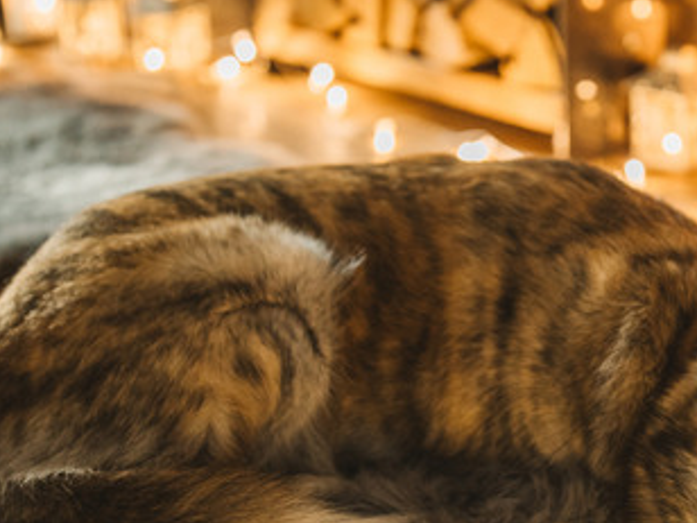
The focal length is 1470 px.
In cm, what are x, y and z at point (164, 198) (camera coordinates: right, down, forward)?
(-27, -9, 226)

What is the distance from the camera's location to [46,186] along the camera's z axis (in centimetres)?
362

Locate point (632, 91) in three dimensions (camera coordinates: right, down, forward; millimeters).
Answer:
(722, -435, 3710)

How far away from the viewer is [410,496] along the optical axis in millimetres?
2100

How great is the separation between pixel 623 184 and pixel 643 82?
147 cm

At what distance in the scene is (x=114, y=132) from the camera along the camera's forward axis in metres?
4.05

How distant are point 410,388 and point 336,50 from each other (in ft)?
8.44

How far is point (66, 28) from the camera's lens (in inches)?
199

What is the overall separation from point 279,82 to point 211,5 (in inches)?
15.8

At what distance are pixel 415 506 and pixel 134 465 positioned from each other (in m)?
0.41

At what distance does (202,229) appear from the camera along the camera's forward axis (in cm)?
215

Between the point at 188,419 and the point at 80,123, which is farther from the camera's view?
the point at 80,123

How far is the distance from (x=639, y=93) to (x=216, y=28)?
170 centimetres

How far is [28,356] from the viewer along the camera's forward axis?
1.99 meters

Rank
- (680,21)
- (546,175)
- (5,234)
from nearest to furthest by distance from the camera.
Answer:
(546,175) < (5,234) < (680,21)

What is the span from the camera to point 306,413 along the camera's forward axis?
2099 mm

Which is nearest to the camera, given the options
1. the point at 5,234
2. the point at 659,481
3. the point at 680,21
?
the point at 659,481

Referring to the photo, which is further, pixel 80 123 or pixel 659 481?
pixel 80 123

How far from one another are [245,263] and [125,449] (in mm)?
323

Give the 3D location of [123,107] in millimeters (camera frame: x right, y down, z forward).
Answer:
(-626, -432, 4290)

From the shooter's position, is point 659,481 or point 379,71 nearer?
point 659,481

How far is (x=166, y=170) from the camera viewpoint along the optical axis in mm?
3655

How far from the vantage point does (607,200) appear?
86.6 inches
